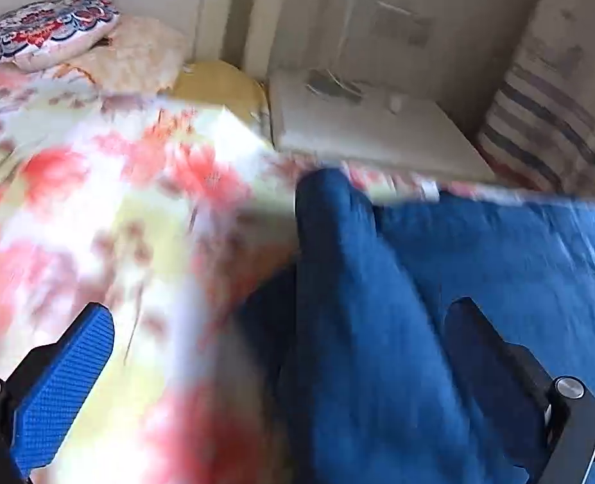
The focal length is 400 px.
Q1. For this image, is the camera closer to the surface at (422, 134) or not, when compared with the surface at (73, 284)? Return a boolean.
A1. false

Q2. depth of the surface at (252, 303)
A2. 0.259 meters

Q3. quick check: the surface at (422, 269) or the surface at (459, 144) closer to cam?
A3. the surface at (422, 269)

